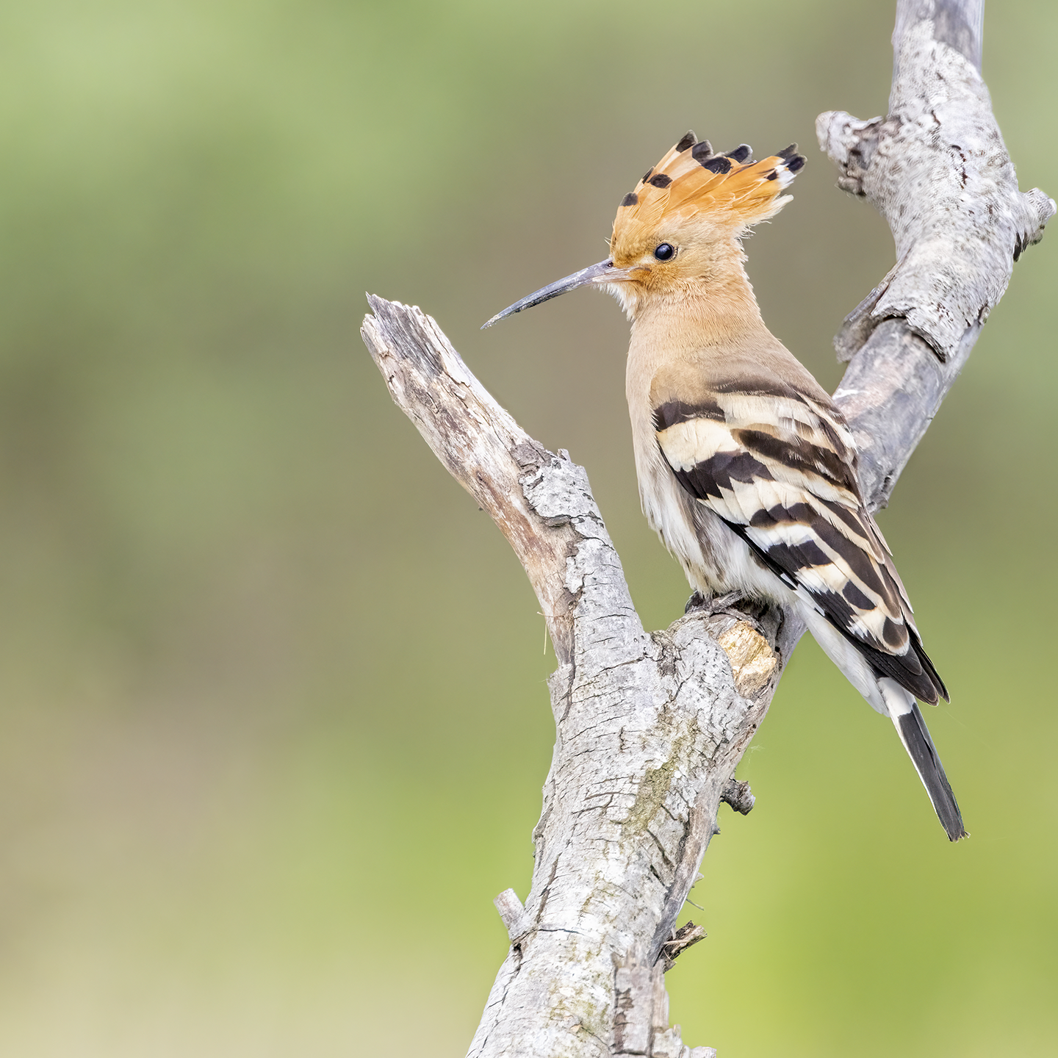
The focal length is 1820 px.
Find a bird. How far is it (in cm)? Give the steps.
Location: (754, 434)
Edge pixels: (642, 180), (949, 836)
Apparent size = sqrt((949 - 642)**2 + (836 - 180)**2) = 724 px
Actual size ~ 24.0 cm
Depth = focal length * actual size / apparent size = 1820 * 24.0 / 724 = 60.3 cm
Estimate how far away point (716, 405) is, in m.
0.604
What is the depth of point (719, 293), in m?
0.648
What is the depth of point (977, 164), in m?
0.722
